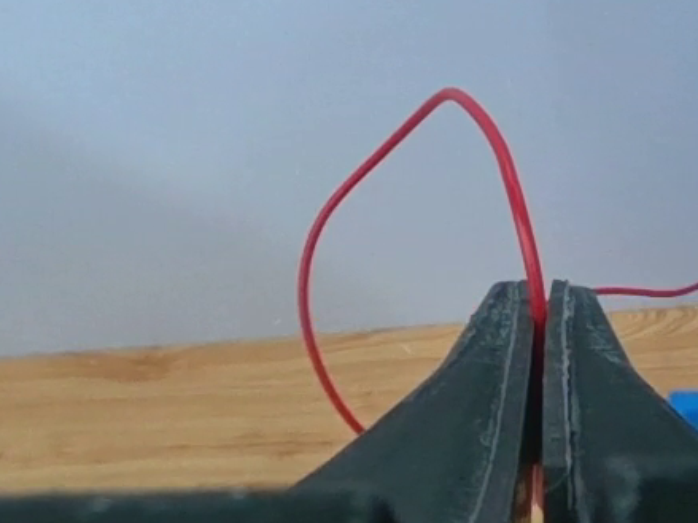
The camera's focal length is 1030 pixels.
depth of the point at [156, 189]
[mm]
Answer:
It's roughly 718 millimeters from the lens.
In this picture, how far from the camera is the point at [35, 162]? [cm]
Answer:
71.8 centimeters, roughly.
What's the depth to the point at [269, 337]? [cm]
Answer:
It's roughly 86.5 centimeters from the lens.
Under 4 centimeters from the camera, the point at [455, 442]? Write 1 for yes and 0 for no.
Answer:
0
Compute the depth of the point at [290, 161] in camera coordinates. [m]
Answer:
Its depth is about 0.667 meters.
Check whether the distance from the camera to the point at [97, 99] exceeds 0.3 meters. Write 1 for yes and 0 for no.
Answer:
1
